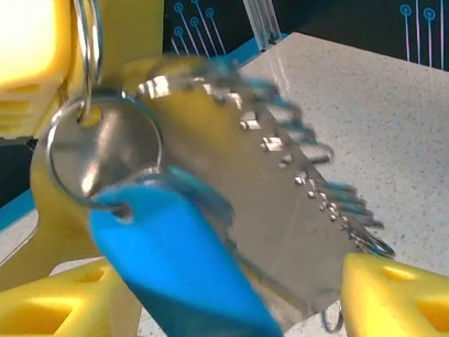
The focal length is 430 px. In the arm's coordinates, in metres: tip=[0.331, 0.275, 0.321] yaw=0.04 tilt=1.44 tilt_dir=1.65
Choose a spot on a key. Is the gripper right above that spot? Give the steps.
Key: pixel (183, 270)
Where the gripper would land: (240, 275)
Gap right in the picture ~ -0.006 m
Gap up in the picture ~ -0.009 m
Picture right, in the arm's axes = (cos(yaw), sin(yaw)) = (cos(0.04), sin(0.04)) = (0.999, 0.040)
Picture up, in the arm's axes = (-sin(yaw), cos(yaw)) = (-0.040, 0.999)
Move = gap right * picture right + gap up * picture up = -0.006 * (0.999, 0.040) + (-0.009) * (-0.040, 0.999) = (-0.006, -0.009) m
New position = tip + move = (0.331, 0.275) + (-0.006, -0.009) = (0.325, 0.266) m
Length of the move = sqrt((-0.006)**2 + (-0.009)**2) = 0.011 m
Lined up (within 0.02 m)? 0.011 < 0.02, so yes
